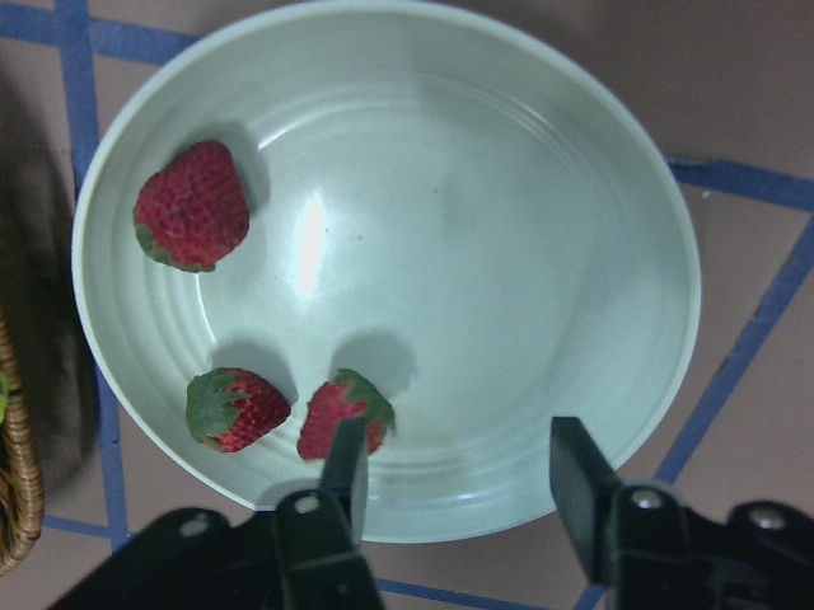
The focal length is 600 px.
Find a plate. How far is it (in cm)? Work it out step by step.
Pixel: (471, 238)
Opposite edges: (74, 272), (698, 272)
Size in the image = 698 - 74 = 624 px
True size ≈ 18.8 cm
Distance = focal length × true size / size in the image = 600 × 18.8 / 624 = 18.1 cm
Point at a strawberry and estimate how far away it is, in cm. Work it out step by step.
Pixel: (191, 212)
Opposite edges: (149, 255), (235, 169)
Size in the image = √((235 - 149)² + (255 - 169)²) = 122 px
True size ≈ 3.5 cm
Distance = focal length × true size / size in the image = 600 × 3.5 / 122 = 17.2 cm
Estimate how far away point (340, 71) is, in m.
0.161
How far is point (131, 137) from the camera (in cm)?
16.4
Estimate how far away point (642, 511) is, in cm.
10.9
